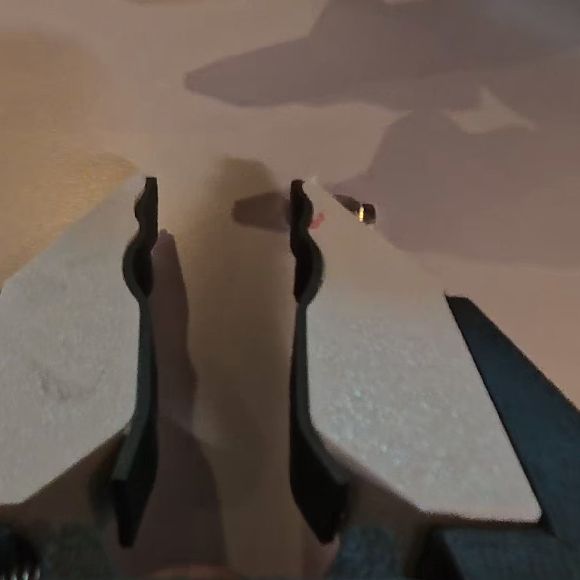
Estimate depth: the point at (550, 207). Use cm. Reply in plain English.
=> The point at (550, 207) sits 18.9 centimetres from the camera.
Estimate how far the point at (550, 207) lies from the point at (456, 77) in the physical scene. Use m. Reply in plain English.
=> The point at (456, 77) and the point at (550, 207) are 0.053 metres apart.
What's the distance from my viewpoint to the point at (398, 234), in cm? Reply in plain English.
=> The depth of the point at (398, 234) is 17.8 centimetres.
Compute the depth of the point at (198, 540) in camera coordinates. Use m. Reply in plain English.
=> The point at (198, 540) sits 0.147 metres from the camera.
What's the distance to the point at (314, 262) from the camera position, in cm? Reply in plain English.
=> Looking through the camera, the point at (314, 262) is about 10.5 centimetres away.
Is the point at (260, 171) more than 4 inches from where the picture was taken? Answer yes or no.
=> Yes.
